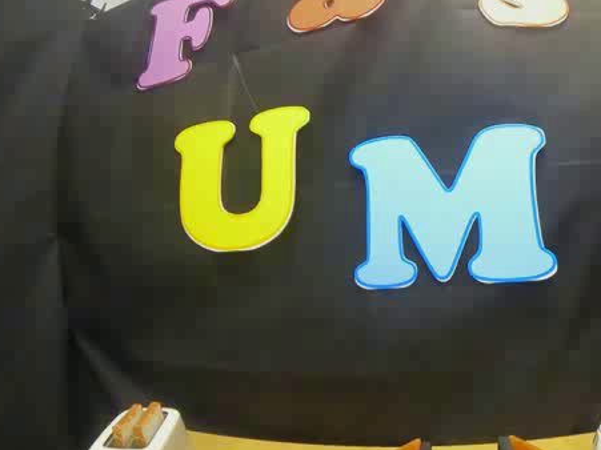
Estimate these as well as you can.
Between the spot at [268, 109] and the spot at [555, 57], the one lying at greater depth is the spot at [268, 109].
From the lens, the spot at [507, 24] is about 63.1 centimetres away.
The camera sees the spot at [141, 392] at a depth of 86.9 centimetres.
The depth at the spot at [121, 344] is 88.3 centimetres.
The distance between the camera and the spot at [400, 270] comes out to 67.0 centimetres.
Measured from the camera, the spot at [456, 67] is 65.7 centimetres away.
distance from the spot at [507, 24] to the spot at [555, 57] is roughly 11.1 centimetres
